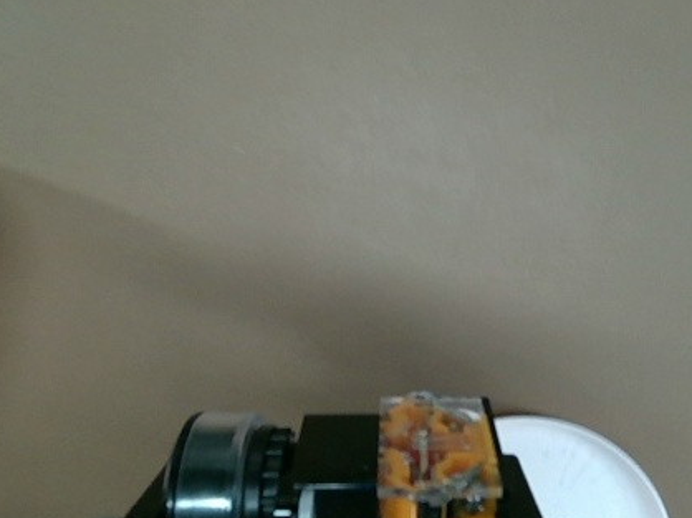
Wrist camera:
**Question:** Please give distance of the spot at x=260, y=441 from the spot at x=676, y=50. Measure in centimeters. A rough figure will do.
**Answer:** 37 cm

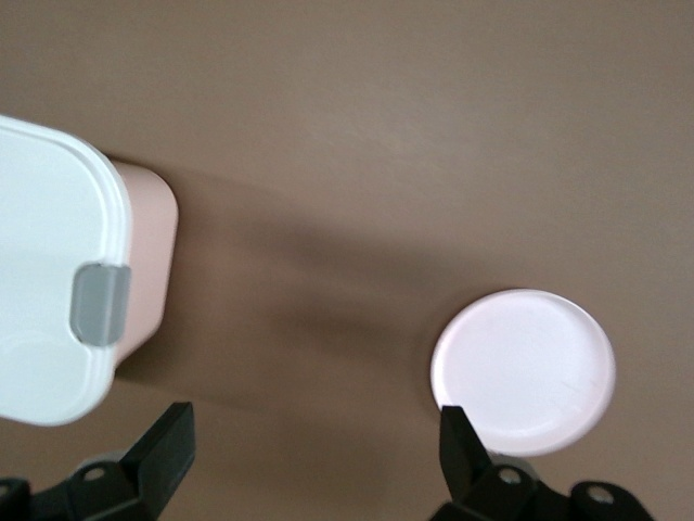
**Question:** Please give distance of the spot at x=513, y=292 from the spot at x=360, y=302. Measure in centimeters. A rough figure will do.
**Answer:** 16 cm

